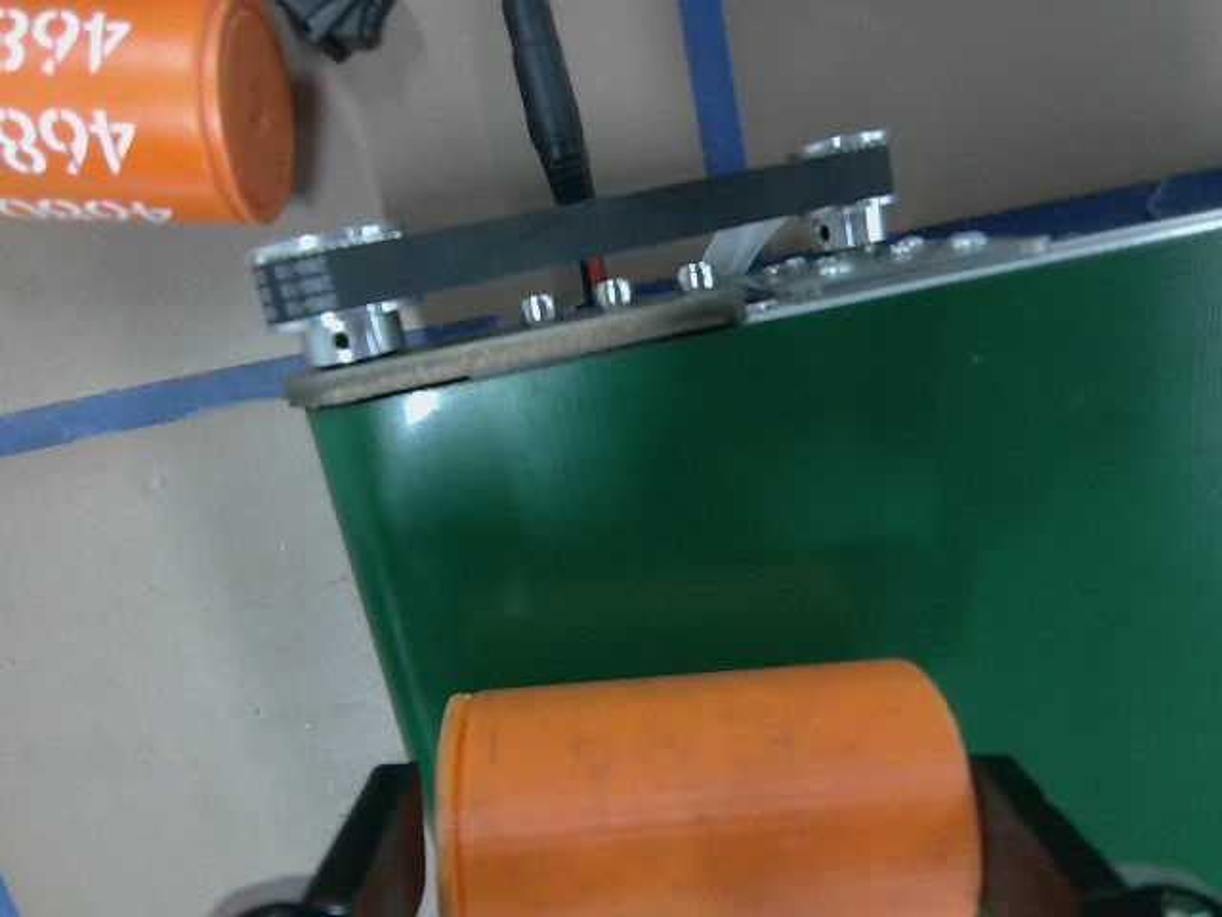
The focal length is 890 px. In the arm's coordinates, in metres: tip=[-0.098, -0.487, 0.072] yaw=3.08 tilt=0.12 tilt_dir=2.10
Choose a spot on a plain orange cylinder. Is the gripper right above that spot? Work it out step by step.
Plain orange cylinder: at (808, 788)
Spot straight below the gripper: (685, 779)
Offset right in the image: about 0.015 m
Offset up in the image: about 0.012 m
Image right, in the arm's axes = (cos(yaw), sin(yaw)) = (cos(3.08), sin(3.08)) = (-0.998, 0.062)
Image up, in the arm's axes = (-sin(yaw), cos(yaw)) = (-0.062, -0.998)
Move = offset right * image right + offset up * image up = 0.015 * (-0.998, 0.062) + 0.012 * (-0.062, -0.998) = (-0.016, -0.011) m
Target = tip + move = (-0.098, -0.487) + (-0.016, -0.011) = (-0.114, -0.498) m
Length of the move = sqrt((-0.016)^2 + (-0.011)^2) = 0.019 m
Lined up (within 0.02 m)? 0.019 < 0.02, so yes
